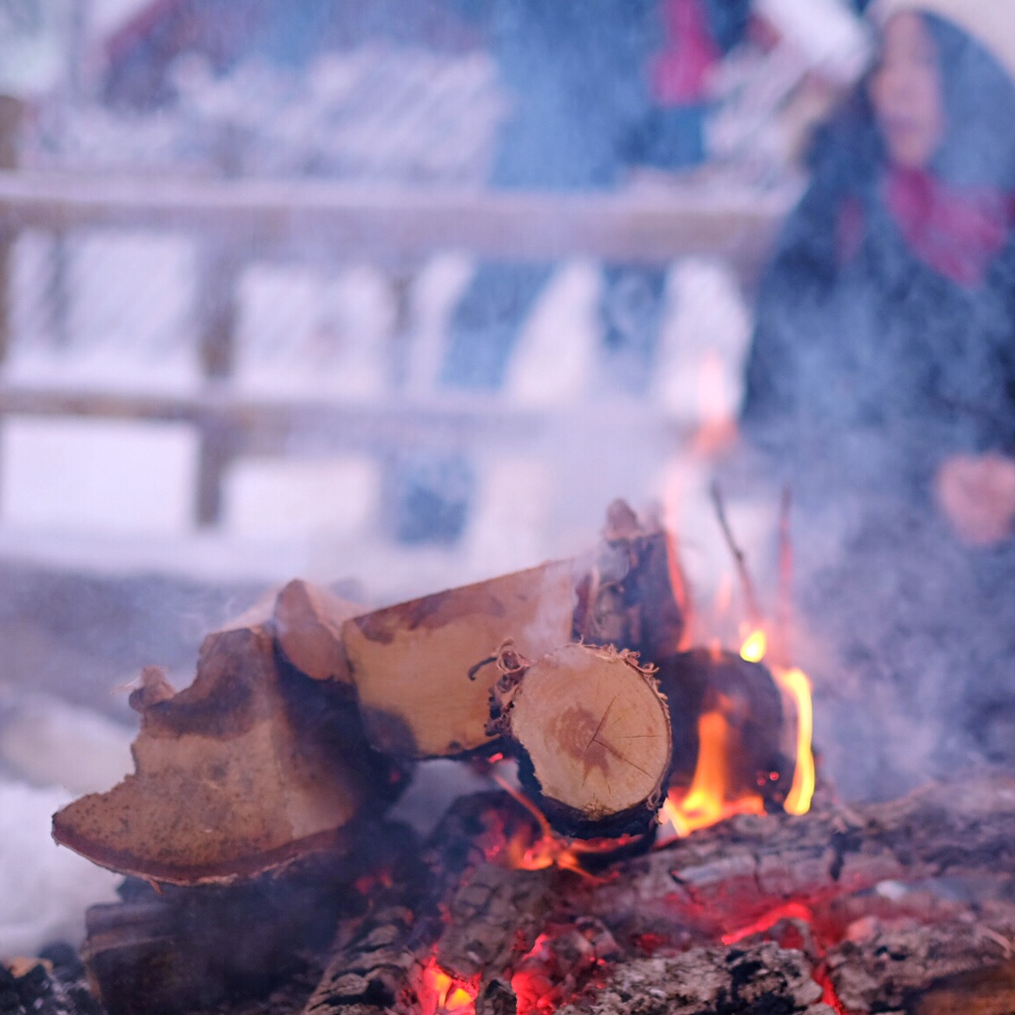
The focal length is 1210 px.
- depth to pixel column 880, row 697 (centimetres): 109.4
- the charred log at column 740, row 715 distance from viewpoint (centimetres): 84.3
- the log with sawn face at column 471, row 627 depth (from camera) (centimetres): 77.5
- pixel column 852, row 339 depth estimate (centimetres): 119.8
